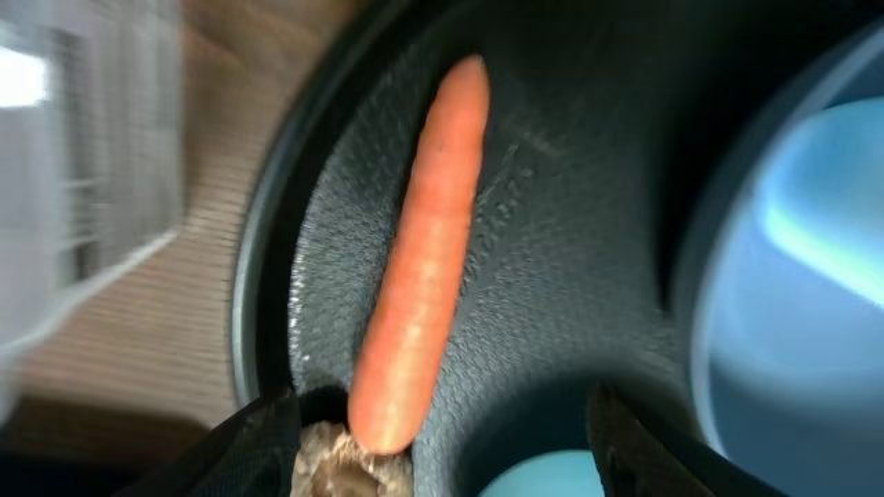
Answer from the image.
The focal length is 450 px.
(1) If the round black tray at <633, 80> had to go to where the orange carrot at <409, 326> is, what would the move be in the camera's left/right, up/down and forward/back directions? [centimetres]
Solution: left 7.8, down 8.6 and back 0.3
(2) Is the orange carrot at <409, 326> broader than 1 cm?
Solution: Yes
